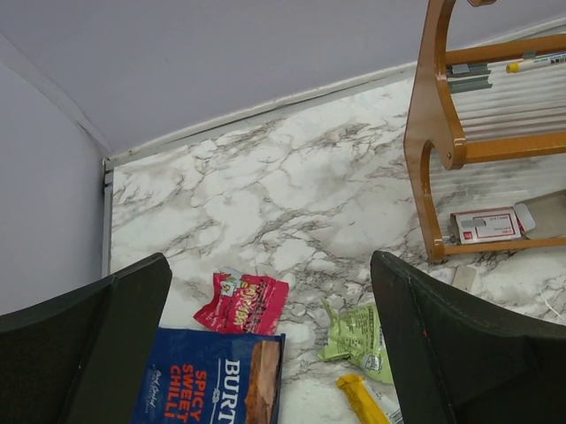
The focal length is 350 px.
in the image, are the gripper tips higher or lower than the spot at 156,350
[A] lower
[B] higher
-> [B]
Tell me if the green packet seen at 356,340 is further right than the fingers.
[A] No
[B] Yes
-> [B]
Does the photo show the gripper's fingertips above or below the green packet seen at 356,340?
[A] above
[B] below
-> [A]
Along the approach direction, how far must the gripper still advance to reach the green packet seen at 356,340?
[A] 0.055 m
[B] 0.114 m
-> [A]
